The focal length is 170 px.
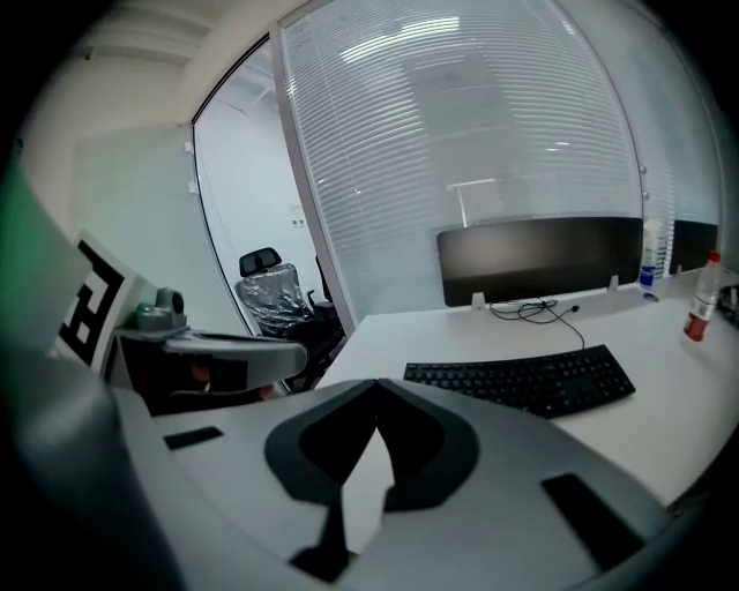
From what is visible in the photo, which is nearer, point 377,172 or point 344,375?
point 344,375

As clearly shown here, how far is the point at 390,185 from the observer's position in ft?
1.623

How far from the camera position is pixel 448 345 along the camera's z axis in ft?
1.322

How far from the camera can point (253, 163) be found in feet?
4.691

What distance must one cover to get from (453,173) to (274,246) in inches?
74.40

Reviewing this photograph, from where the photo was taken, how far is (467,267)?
470 millimetres

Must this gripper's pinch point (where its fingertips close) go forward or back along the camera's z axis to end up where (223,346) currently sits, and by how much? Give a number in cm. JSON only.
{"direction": "back", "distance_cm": 2.4}

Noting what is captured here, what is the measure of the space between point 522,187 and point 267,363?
66.9 centimetres

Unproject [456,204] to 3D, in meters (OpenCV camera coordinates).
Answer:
(0.245, -0.266, 0.454)

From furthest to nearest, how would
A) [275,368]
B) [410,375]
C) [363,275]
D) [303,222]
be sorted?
[303,222], [363,275], [410,375], [275,368]

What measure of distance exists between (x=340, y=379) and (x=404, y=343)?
19.3 cm

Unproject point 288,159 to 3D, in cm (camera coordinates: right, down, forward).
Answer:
(-117.6, -185.0, 189.2)

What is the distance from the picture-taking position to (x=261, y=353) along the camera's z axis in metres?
0.101

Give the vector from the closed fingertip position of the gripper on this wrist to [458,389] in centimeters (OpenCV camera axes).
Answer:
(15.3, 11.1, 15.5)

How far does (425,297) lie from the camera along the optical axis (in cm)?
58.9

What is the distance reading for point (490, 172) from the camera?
15.13 inches

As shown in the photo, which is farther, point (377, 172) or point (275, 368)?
point (377, 172)

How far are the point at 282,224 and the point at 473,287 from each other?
6.972ft

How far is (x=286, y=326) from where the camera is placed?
132.9cm

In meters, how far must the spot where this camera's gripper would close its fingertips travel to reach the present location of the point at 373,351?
0.368

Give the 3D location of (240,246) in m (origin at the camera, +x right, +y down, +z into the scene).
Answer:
(-1.242, -0.451, 1.364)

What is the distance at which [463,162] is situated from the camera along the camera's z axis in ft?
1.312

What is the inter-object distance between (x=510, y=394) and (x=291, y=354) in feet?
1.055

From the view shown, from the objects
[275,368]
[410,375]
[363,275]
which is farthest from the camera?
[363,275]

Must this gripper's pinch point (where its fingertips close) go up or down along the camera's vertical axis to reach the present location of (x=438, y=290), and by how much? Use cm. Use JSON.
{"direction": "up", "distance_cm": 6.8}

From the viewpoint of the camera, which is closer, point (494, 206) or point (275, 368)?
point (275, 368)

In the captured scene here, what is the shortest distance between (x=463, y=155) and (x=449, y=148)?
0.045 m
